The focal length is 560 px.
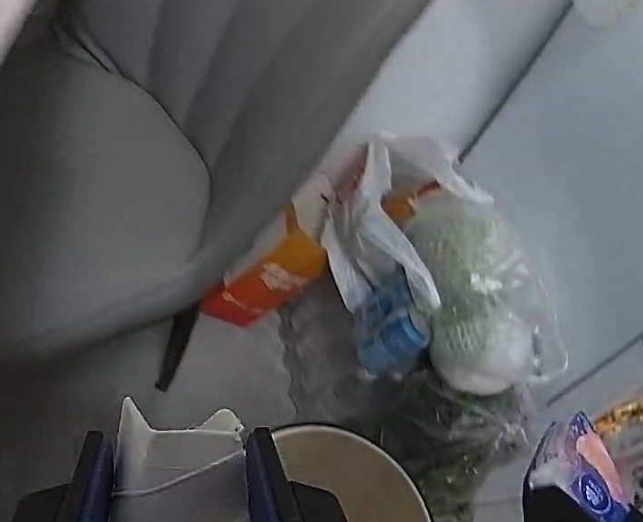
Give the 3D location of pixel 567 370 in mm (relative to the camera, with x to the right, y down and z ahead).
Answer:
(380, 151, 771)

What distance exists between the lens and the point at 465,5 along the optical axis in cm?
82.3

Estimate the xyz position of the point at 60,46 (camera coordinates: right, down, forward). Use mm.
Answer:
(-332, -298, 647)

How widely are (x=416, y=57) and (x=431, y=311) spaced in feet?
1.40

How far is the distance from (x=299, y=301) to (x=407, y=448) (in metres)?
0.37

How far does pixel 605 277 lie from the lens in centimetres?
73.4

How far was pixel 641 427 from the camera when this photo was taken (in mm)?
789

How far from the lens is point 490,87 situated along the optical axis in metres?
0.95

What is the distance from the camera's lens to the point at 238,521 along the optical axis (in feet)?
0.39

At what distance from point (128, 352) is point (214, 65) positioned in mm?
538

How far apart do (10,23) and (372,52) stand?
0.871ft

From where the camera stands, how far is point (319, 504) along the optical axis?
0.293 ft

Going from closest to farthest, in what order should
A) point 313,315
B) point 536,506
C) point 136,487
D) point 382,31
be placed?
1. point 136,487
2. point 536,506
3. point 382,31
4. point 313,315

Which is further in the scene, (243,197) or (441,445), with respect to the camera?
(441,445)

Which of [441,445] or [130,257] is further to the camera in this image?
[441,445]

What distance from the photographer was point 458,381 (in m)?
0.75

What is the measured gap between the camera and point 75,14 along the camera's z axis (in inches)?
24.67

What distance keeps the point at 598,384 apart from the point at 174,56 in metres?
0.71

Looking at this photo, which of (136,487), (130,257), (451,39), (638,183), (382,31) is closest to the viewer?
(136,487)

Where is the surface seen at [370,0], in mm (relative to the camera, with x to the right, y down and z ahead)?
(46, -190, 379)

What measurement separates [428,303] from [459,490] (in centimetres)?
27.8

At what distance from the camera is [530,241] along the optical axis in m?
0.88
